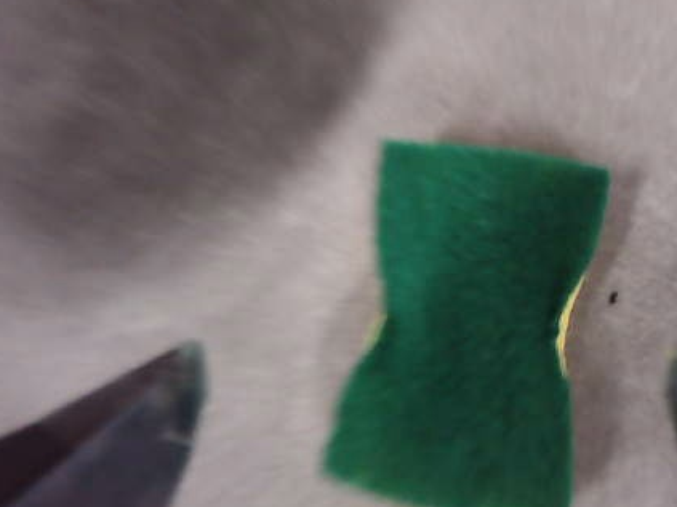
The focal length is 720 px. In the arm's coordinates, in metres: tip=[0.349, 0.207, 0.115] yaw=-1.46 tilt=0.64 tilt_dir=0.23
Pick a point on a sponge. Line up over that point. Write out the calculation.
Sponge: at (474, 336)
Spot straight below the gripper: (455, 378)
Error right in the image ≈ 0.005 m
Error up in the image ≈ 0.011 m
Image right, in the arm's axes = (cos(yaw), sin(yaw)) = (cos(-1.46), sin(-1.46)) = (0.111, -0.994)
Image up, in the arm's axes = (-sin(yaw), cos(yaw)) = (0.994, 0.111)
Move = error right × image right + error up × image up = 0.005 × (0.111, -0.994) + 0.011 × (0.994, 0.111) = (0.011, -0.004) m
Goal = tip + move = (0.349, 0.207) + (0.011, -0.004) = (0.360, 0.203) m
Length of the move = √(0.011² + (-0.004)²) = 0.012 m
Lined up before the move (within 0.02 m)? 0.012 < 0.02, so yes
